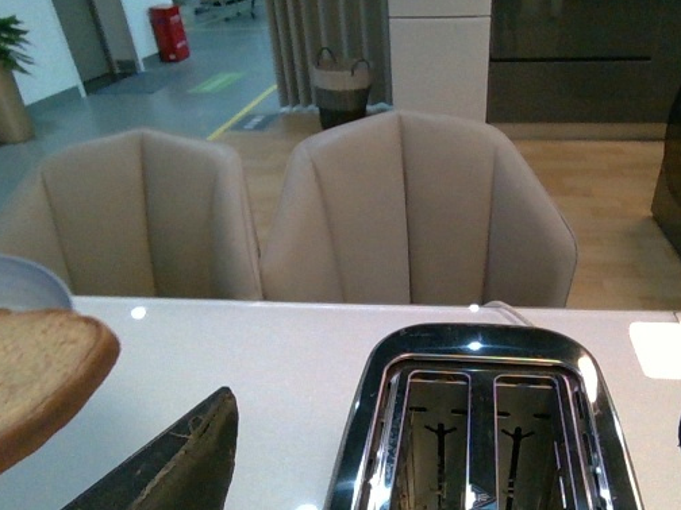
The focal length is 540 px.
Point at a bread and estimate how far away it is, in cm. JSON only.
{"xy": [29, 371], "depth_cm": 23.7}
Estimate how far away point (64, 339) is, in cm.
25.6
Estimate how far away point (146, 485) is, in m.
0.072
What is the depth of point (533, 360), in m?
0.341
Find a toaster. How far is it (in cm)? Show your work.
Position in the image: (487, 472)
Edges: (335, 465), (630, 465)
Span in pixels = 630 - 335 = 295 px
Physical span ≈ 15.1 cm
Depth = focal length * physical span / span in pixels = 540 * 15.1 / 295 = 27.6 cm
